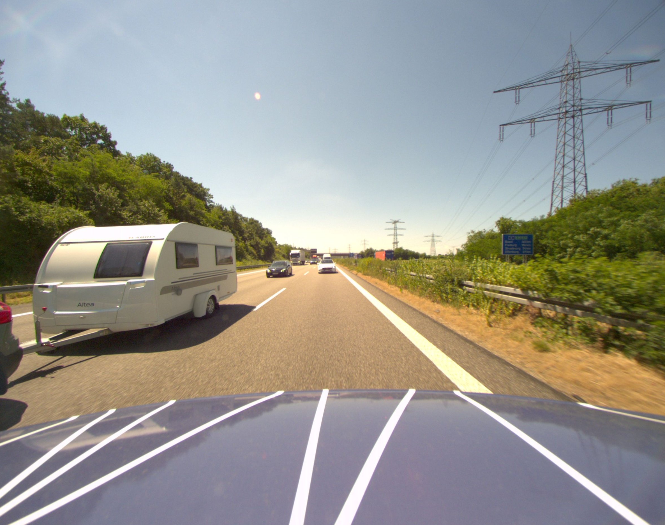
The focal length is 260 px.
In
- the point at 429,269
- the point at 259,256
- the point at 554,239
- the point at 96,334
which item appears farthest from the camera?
the point at 259,256

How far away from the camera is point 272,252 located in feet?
252

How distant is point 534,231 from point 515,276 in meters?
37.4

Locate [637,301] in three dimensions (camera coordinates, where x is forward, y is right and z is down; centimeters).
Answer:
(342, 393, 51)

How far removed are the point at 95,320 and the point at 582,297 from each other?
818 centimetres

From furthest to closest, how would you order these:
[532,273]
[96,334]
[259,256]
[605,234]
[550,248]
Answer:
1. [259,256]
2. [550,248]
3. [605,234]
4. [532,273]
5. [96,334]

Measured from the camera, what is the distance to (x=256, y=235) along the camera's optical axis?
75.9 meters

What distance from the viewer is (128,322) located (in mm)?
4597

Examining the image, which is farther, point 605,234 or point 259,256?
point 259,256

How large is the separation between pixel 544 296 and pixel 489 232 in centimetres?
4804

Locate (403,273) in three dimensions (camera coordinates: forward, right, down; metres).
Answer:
(13.43, 3.66, 0.60)

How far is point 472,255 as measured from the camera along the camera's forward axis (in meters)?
48.5

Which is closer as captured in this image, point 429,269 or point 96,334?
point 96,334

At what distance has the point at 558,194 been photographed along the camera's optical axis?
166ft

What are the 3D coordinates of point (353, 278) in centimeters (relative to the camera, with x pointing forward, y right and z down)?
(2020, 157, 122)

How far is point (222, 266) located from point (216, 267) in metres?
0.67

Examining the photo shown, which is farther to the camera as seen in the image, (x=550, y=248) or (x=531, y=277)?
(x=550, y=248)

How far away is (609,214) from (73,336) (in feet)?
135

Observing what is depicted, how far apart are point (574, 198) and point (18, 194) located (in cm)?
6137

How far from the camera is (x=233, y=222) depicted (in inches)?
2293

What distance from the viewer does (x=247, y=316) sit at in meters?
7.56

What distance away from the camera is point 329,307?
862 centimetres

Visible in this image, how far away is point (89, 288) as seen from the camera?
484cm
